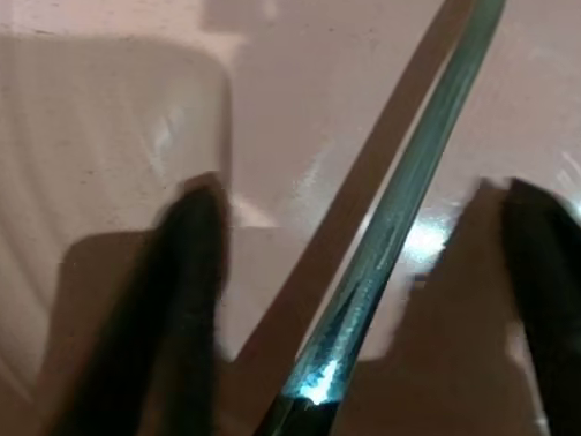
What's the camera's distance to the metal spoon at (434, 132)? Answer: ~0.113 metres
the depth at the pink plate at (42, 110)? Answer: ~0.122 metres
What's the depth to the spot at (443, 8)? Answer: ~0.119 metres
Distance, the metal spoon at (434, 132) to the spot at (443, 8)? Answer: ~0.021 metres
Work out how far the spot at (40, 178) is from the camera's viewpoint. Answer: ~0.119 metres
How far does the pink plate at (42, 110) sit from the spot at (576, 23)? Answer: ~0.089 metres
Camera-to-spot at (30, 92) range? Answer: ~0.122 metres
